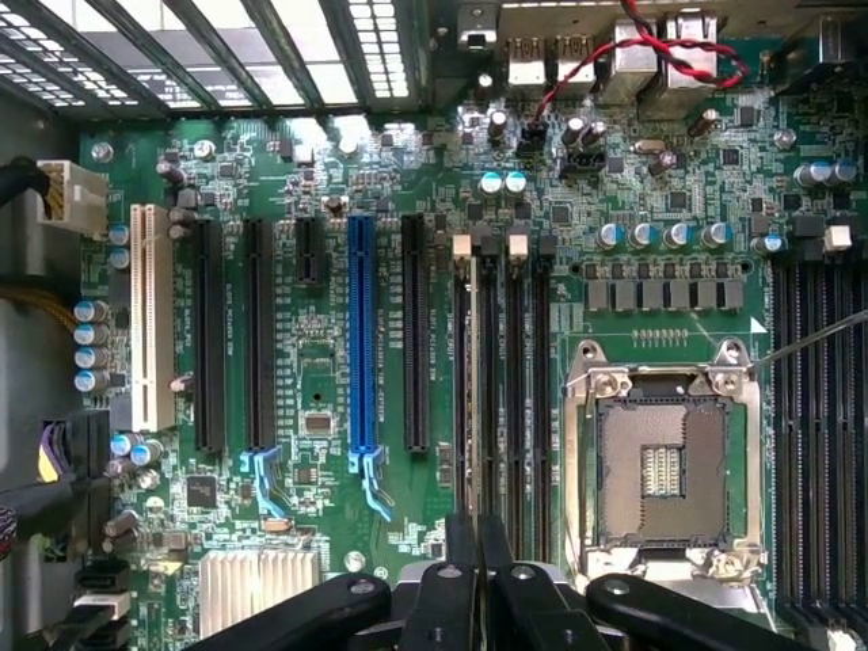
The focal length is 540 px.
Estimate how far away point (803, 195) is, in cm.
20.7
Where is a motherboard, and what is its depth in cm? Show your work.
Pixel: (362, 328)
Edge pixels: (79, 360), (804, 332)
Size in pixels = √((804 − 79)² + (360 − 332)²) = 726 px
Actual size ≈ 28.2 cm
Depth = focal length × actual size ÷ size in pixels = 540 × 28.2 ÷ 726 = 21.0 cm
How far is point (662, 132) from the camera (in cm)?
20.9
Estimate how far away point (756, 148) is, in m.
0.21
